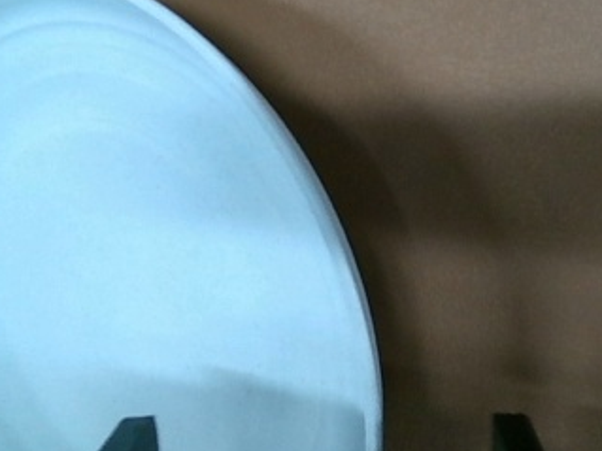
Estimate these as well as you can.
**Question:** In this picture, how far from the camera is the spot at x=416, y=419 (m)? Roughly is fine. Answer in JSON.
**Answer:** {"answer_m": 0.17}

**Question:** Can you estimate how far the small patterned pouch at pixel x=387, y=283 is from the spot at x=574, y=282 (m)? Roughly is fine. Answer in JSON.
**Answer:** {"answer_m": null}

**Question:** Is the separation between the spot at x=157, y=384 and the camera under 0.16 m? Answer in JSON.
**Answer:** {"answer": false}

